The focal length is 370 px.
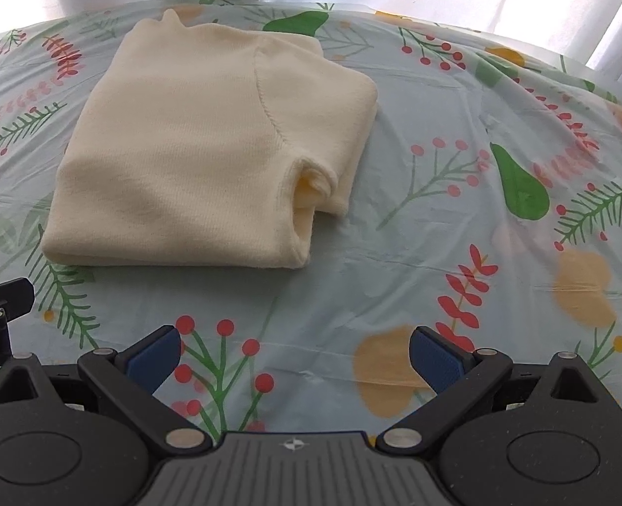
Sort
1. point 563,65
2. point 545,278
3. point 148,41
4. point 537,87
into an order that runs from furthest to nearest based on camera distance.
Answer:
point 563,65 → point 537,87 → point 148,41 → point 545,278

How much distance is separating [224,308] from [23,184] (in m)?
0.229

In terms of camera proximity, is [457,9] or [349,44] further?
[457,9]

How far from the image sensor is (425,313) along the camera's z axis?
227mm

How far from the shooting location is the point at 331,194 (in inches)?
8.47

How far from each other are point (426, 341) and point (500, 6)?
0.509 meters

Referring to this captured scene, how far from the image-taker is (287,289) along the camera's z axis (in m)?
0.231

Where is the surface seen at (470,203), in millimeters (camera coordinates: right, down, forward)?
(123, -37, 264)

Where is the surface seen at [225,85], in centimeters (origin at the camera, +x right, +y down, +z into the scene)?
(-6.3, -12.3, 24.9)

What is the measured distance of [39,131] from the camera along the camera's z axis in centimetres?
28.4

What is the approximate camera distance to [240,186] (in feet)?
0.712

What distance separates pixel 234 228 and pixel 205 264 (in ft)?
0.098

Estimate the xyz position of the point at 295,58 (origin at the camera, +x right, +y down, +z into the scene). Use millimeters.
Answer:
(-12, -167, 287)

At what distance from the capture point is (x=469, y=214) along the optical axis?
0.260 meters

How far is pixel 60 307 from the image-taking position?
0.213 m

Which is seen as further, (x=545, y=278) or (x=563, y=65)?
(x=563, y=65)

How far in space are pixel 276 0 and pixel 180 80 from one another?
11.03 inches

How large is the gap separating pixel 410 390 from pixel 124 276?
19.8 cm

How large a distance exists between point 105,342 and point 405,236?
0.699ft

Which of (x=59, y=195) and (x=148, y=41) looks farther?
(x=148, y=41)

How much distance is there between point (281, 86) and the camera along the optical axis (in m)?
0.252

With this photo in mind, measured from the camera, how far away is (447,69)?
343 millimetres

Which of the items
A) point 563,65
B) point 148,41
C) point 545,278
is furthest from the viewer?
point 563,65
